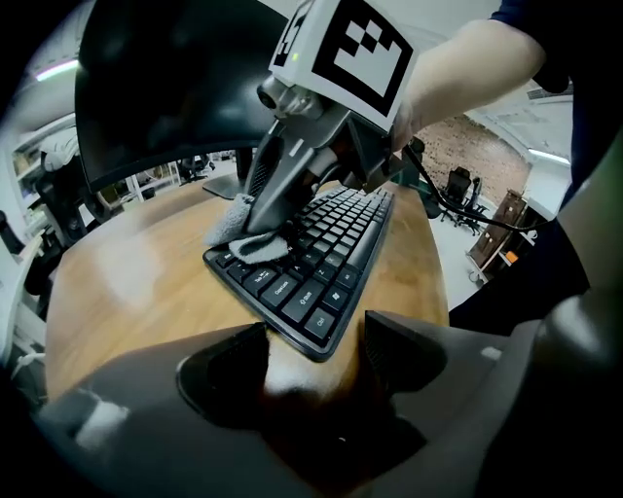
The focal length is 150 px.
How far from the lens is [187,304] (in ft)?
0.34

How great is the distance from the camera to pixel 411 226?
273mm

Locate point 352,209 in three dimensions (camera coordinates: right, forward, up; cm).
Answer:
(6.7, 23.9, 5.9)

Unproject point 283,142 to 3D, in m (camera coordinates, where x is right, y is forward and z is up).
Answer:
(-0.026, 0.115, 0.092)

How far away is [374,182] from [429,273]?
0.15 meters

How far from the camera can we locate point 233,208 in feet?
0.42

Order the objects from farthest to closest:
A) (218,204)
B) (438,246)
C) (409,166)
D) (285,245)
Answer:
1. (438,246)
2. (409,166)
3. (218,204)
4. (285,245)

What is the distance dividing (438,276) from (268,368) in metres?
0.23

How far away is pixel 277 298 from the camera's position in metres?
0.10

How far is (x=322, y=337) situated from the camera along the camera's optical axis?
8.7 cm

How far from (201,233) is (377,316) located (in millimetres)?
228

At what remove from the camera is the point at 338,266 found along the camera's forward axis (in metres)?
0.14

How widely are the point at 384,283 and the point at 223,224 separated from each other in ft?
0.59

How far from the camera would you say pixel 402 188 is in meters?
0.55

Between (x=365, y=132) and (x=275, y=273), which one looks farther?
(x=275, y=273)

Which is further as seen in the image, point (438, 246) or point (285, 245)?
point (438, 246)

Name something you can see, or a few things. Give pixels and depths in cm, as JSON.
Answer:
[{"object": "cloth", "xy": [243, 239], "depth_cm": 13.5}]

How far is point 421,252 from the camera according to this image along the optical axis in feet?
0.68
